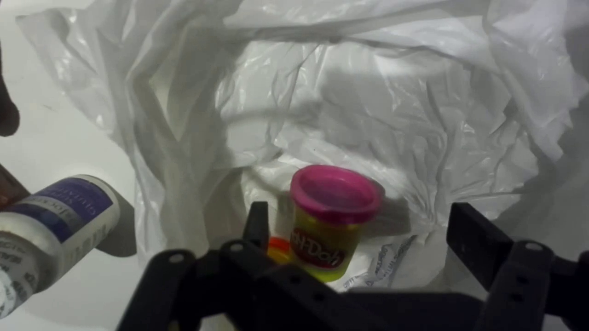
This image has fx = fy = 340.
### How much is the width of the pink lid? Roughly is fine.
Roughly 0.05 metres.

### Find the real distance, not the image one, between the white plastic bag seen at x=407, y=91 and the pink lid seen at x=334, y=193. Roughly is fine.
Roughly 0.07 metres.

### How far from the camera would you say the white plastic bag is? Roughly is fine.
Roughly 0.19 metres.

